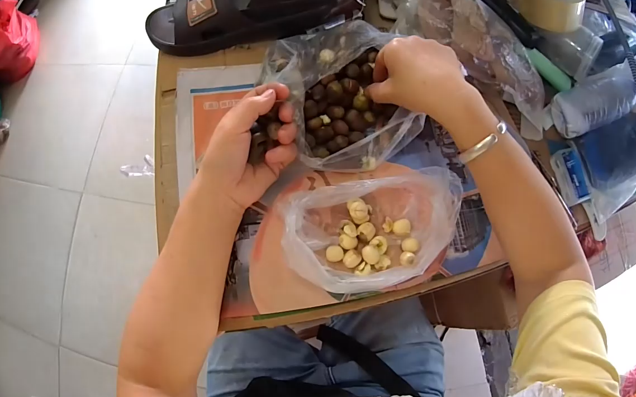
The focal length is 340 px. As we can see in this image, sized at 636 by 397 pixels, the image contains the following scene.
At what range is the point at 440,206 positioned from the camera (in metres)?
0.306

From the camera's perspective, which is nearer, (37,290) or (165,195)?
(165,195)

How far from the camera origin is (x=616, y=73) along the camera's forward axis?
35.3cm

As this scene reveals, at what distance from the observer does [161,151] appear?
357 mm

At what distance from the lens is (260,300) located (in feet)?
1.040

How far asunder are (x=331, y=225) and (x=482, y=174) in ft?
0.507

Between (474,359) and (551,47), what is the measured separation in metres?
1.024

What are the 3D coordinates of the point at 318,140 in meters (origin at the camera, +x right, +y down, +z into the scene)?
(0.001, -0.059, 0.353)

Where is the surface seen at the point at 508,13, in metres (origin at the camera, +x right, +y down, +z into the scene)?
(0.291, -0.264, 0.399)

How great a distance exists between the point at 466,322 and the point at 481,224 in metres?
0.429

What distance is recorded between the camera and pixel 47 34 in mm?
1201

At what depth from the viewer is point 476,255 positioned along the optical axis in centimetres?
34.3

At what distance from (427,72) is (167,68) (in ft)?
1.055

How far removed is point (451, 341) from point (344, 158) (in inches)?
39.67

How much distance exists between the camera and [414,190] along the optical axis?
34.6 centimetres

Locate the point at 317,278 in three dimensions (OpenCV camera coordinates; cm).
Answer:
(0.0, 7.0, 29.7)

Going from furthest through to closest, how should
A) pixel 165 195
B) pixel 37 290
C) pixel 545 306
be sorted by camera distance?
1. pixel 37 290
2. pixel 165 195
3. pixel 545 306

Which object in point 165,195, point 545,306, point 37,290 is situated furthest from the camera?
point 37,290

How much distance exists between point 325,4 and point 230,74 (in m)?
0.145

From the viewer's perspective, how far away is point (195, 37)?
36.7 centimetres

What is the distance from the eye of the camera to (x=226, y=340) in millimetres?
521

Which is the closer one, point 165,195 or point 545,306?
point 545,306
